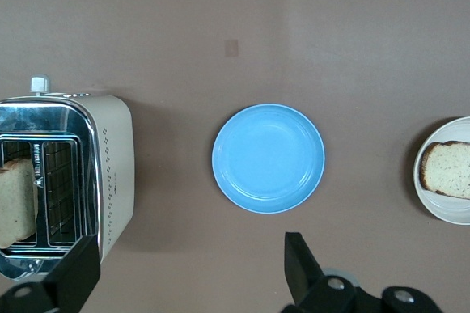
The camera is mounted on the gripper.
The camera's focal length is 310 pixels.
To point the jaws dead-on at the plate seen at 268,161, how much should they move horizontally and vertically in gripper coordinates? Move the gripper 10.8 cm right and 4.3 cm down.
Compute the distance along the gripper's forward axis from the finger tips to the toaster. 22.7 cm ahead.
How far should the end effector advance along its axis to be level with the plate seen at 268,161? I'd say 40.0 cm.
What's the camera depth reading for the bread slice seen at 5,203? Close to 37.6 cm.
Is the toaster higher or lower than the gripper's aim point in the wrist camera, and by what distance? It's 2.6 cm up.
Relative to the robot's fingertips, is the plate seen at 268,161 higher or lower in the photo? In the photo, the plate seen at 268,161 appears higher than the robot's fingertips.
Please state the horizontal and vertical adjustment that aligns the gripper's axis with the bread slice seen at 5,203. It's 24.3 cm left and 5.4 cm down.
